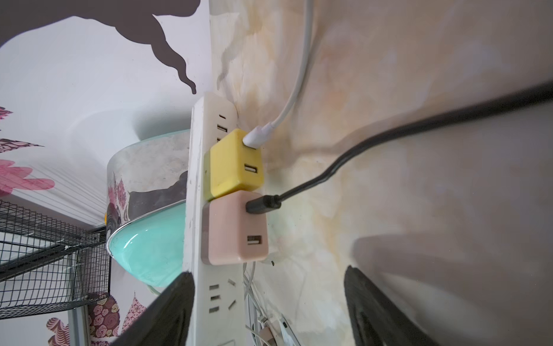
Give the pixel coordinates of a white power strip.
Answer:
(219,291)

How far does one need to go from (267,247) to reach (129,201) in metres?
0.244

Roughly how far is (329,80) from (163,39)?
0.273 metres

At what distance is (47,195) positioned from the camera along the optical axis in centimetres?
39.8

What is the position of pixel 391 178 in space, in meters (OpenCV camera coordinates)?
(0.042, 0.002, 0.075)

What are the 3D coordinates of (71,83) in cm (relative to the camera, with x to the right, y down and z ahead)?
(-27.7, -11.3, 25.2)

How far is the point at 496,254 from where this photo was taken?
0.179 ft

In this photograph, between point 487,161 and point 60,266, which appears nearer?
point 487,161

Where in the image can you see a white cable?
(297, 83)

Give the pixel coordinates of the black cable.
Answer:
(328, 173)

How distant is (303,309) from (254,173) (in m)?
0.154

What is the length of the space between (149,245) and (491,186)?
32.3cm

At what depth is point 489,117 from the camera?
48 mm

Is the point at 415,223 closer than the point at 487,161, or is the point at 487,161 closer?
the point at 487,161

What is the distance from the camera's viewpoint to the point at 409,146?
0.066m

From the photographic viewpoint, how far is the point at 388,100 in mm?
67

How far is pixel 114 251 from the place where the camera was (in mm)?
252

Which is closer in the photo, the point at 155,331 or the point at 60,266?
the point at 155,331

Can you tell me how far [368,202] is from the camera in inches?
3.48

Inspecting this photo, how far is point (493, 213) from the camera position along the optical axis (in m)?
0.053
